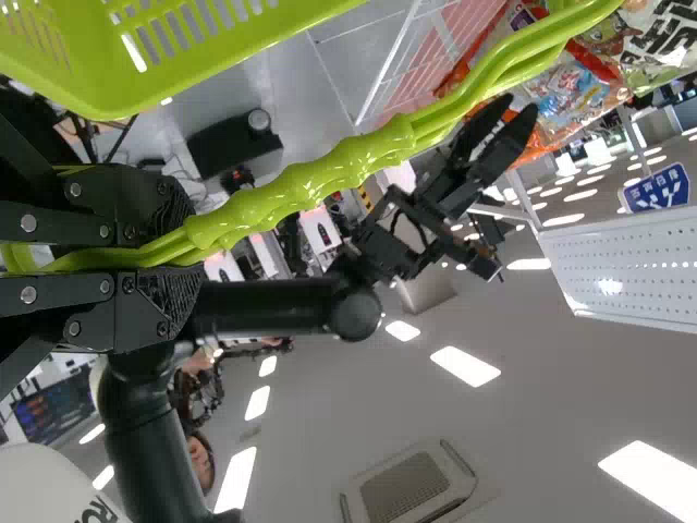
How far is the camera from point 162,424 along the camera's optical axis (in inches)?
19.28

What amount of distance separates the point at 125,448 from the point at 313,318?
0.252 m

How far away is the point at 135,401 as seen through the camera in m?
0.472

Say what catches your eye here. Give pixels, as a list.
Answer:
- handles (316, 180)

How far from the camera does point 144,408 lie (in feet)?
1.567

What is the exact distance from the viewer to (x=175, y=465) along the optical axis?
492mm

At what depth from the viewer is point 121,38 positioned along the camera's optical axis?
11.76 inches

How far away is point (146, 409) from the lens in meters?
0.478

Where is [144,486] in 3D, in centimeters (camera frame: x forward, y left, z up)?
(47.1, 22.6, -25.5)

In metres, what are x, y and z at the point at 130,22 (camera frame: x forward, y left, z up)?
(0.296, 0.152, 0.165)

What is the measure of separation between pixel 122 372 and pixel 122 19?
13.71 inches

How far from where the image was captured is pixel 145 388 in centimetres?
47.5

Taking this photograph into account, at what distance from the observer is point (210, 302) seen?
527 millimetres
